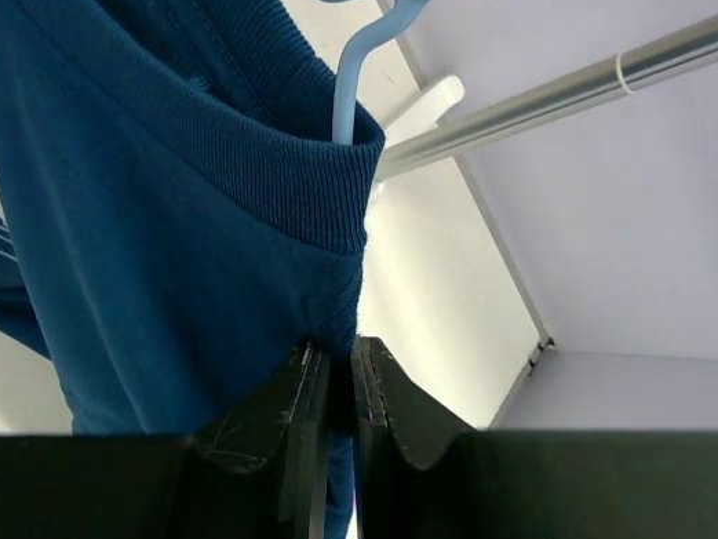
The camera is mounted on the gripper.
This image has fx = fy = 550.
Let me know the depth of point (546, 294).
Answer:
27.5 in
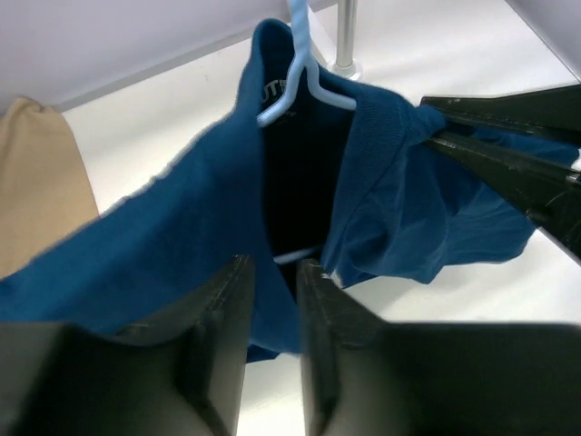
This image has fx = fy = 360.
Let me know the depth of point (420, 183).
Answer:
7.5 in
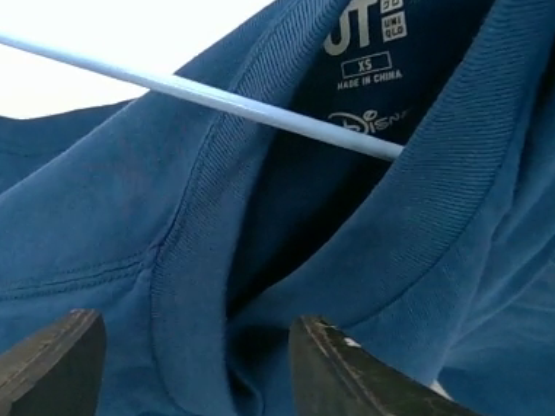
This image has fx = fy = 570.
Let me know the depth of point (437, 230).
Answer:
5.1 in
